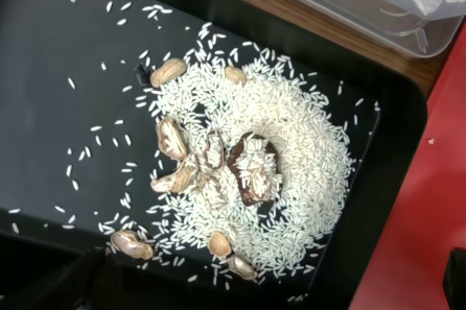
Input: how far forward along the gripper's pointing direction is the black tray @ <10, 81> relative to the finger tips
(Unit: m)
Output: 0.116 metres more.
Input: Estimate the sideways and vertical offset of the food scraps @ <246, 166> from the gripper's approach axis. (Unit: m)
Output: In the gripper frame, pointing the fingers straight at the food scraps @ <246, 166> calls for a shift of 0.021 metres left and 0.024 metres down.
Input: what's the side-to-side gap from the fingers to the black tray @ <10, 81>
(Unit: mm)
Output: Roughly 154 millimetres left for the black tray @ <10, 81>.
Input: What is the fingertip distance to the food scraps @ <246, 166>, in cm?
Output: Close to 10.5 centimetres.
